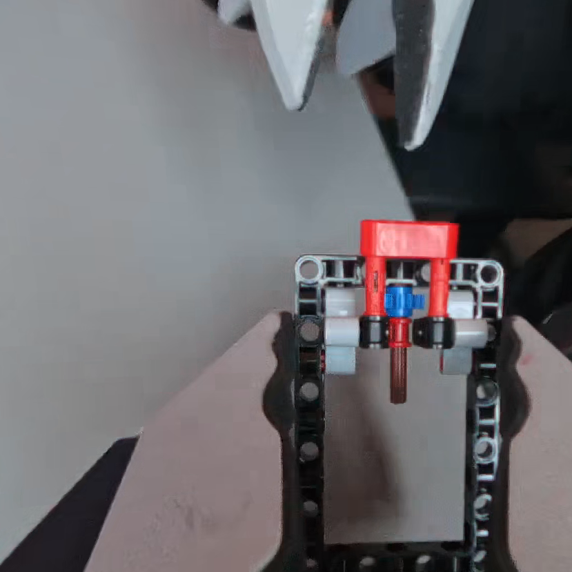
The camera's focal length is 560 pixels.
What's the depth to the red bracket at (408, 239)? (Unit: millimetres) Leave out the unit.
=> 131
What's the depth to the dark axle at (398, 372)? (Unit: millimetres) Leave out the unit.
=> 140
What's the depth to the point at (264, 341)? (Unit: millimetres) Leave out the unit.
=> 120
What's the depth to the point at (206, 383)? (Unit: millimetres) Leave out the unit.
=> 108
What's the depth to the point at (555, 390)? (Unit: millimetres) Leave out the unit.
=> 93
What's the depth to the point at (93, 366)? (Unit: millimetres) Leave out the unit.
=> 198
